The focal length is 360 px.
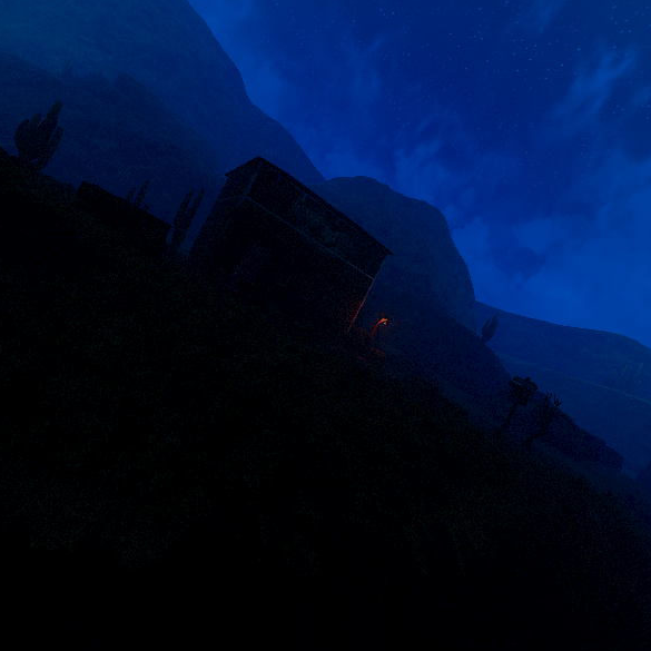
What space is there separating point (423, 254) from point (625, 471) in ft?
125

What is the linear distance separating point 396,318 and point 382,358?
1555 centimetres

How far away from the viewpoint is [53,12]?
6628 cm

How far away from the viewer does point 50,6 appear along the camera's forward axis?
66.7 meters

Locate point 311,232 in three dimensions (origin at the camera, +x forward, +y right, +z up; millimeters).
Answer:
(21172, -812, 5601)

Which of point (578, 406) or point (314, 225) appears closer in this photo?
point (314, 225)

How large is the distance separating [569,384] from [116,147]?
77063 millimetres

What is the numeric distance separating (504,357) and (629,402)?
25.1 metres

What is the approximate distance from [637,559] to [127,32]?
4384 inches

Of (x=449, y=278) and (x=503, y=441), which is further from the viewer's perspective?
(x=449, y=278)

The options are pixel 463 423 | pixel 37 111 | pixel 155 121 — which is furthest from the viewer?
pixel 155 121

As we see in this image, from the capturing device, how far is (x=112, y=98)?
4678 centimetres

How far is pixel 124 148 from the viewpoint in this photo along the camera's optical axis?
42.0 meters

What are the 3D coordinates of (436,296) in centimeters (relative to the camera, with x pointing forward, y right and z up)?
(4997, 1585, 413)

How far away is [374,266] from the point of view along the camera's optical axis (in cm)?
2378

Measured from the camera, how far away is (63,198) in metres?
16.1

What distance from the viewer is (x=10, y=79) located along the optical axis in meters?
42.0

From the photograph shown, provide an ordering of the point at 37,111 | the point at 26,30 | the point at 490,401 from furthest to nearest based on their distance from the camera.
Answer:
the point at 26,30
the point at 37,111
the point at 490,401

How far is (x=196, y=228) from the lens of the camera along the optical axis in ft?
144

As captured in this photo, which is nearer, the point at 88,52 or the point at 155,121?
the point at 155,121

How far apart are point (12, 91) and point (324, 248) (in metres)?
46.2

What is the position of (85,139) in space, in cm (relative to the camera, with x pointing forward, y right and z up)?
(4041, -2711, 2108)

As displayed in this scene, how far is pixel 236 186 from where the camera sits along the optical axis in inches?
854
